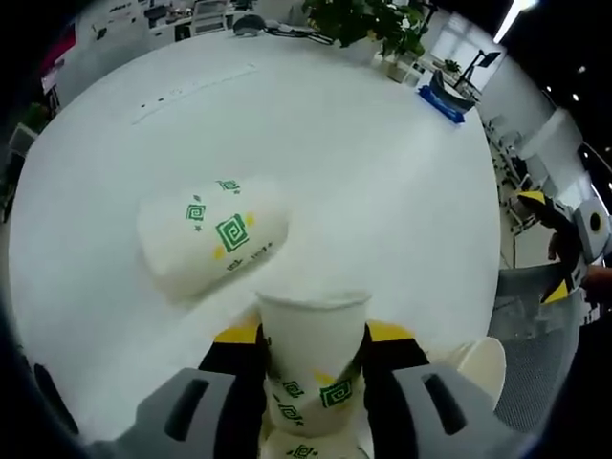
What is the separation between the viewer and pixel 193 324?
0.385 ft

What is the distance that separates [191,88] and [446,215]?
44.4 cm

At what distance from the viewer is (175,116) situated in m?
0.199

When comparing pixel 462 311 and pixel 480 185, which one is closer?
pixel 462 311

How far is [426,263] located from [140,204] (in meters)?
0.298

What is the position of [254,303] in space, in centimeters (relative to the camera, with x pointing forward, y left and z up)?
(13.7, 4.1, -5.4)

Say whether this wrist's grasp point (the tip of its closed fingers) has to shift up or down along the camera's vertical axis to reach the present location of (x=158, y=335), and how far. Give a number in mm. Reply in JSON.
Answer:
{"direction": "down", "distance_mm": 30}

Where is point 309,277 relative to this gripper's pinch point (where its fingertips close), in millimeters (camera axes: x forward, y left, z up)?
(31, -1, 13)

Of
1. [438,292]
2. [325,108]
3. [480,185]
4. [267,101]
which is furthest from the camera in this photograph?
[480,185]

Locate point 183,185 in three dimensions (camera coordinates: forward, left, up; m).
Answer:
(0.161, 0.121, 0.041)

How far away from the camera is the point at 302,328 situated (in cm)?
7.6

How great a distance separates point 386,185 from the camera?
0.222 meters

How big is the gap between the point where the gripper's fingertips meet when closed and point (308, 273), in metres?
0.036

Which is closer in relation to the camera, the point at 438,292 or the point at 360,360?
the point at 360,360

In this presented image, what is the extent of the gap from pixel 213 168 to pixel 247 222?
0.356ft

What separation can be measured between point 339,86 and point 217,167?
12.01 inches

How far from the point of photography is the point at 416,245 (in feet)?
0.641

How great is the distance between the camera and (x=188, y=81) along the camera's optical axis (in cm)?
24.4

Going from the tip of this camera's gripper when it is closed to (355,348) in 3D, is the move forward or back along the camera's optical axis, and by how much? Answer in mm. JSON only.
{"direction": "back", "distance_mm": 46}

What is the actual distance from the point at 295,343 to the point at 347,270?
0.323ft

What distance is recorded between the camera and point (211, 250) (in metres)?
0.095

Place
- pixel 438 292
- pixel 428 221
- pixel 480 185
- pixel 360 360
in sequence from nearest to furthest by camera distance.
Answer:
pixel 360 360
pixel 438 292
pixel 428 221
pixel 480 185

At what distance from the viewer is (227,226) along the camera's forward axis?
0.099m

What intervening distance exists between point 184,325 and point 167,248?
7.5 centimetres

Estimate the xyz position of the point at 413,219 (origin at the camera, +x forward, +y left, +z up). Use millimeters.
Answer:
(210, -117, 11)

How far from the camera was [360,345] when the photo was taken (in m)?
0.081
